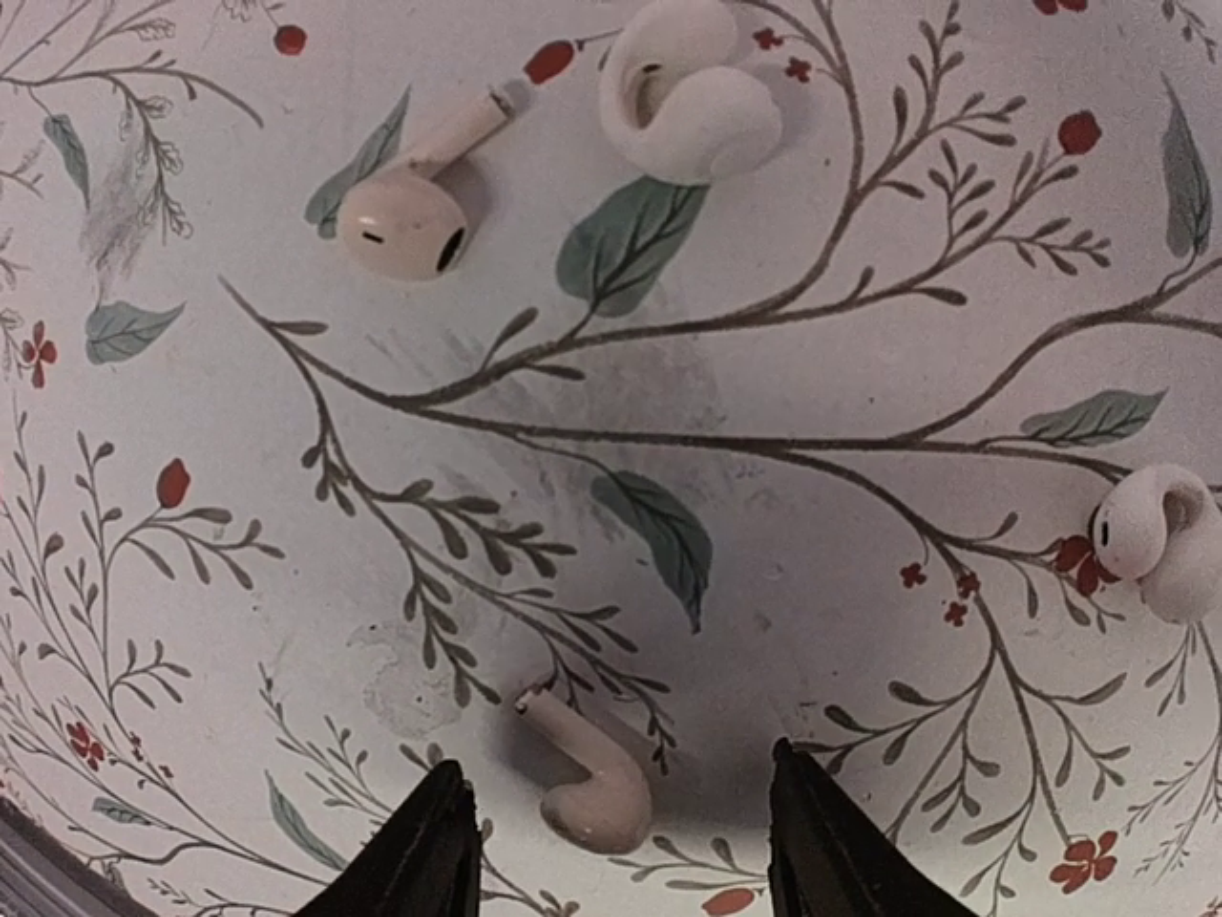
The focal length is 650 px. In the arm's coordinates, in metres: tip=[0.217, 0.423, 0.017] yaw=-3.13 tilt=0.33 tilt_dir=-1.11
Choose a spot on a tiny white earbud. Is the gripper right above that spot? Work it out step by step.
Tiny white earbud: pixel (1156, 530)
Spot straight below the gripper: (628, 765)
Error right in the picture ≈ 0.081 m
Error up in the picture ≈ 0.042 m
Picture right, in the arm's axes = (cos(yaw), sin(yaw)) = (cos(-3.13), sin(-3.13)) = (-1.000, -0.012)
Picture up, in the arm's axes = (-sin(yaw), cos(yaw)) = (0.012, -1.000)
Move = error right * picture right + error up * picture up = 0.081 * (-1.000, -0.012) + 0.042 * (0.012, -1.000) = (-0.080, -0.043) m
Goal = tip + move = (0.217, 0.423) + (-0.080, -0.043) = (0.137, 0.380) m
Length of the move = sqrt((-0.080)^2 + (-0.043)^2) = 0.091 m
Lined up (within 0.02 m)? 0.091 >= 0.02, so no
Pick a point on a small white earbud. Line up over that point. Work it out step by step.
Small white earbud: pixel (690, 119)
Spot straight below the gripper: (628, 765)
Error right in the picture ≈ 0.011 m
Error up in the picture ≈ 0.096 m
Picture right, in the arm's axes = (cos(yaw), sin(yaw)) = (cos(-3.13), sin(-3.13)) = (-1.000, -0.012)
Picture up, in the arm's axes = (-sin(yaw), cos(yaw)) = (0.012, -1.000)
Move = error right * picture right + error up * picture up = 0.011 * (-1.000, -0.012) + 0.096 * (0.012, -1.000) = (-0.010, -0.096) m
Goal = tip + move = (0.217, 0.423) + (-0.010, -0.096) = (0.207, 0.327) m
Length of the move = sqrt((-0.010)^2 + (-0.096)^2) = 0.097 m
Lined up to begin with (within 0.02 m)? 0.097 >= 0.02, so no
